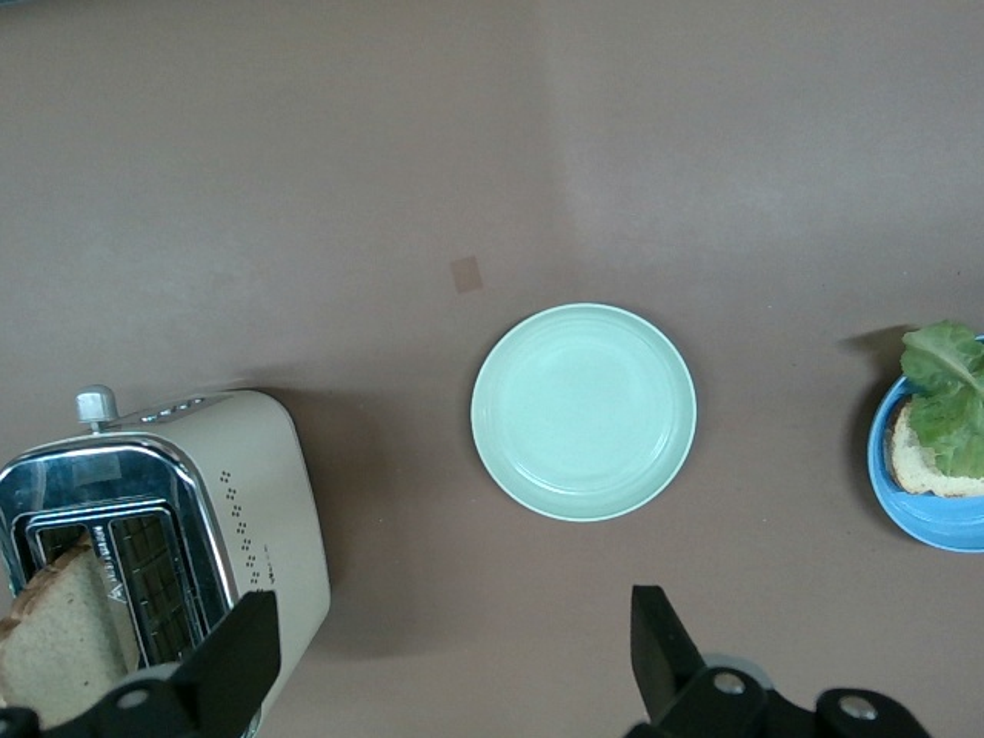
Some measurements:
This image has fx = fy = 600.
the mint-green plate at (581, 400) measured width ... 200 mm
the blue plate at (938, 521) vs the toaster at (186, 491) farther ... the blue plate
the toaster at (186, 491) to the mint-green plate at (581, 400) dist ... 325 mm
